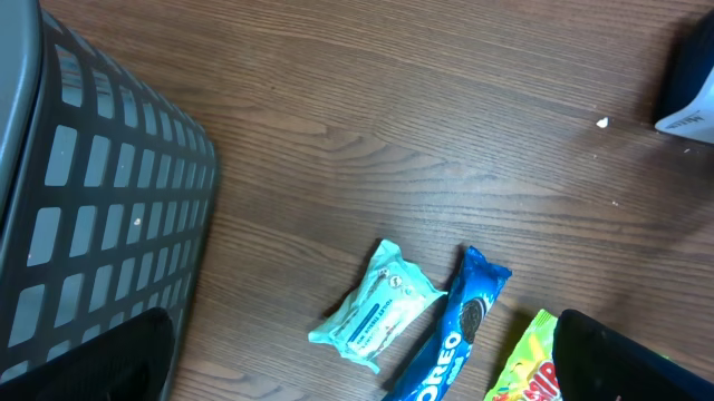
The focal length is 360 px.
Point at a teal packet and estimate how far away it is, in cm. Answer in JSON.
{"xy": [395, 293], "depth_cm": 35.7}
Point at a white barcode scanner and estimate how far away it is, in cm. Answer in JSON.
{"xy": [685, 107], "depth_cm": 32.4}
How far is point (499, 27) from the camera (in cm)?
38.4
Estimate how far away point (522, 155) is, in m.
0.384
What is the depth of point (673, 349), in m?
0.381
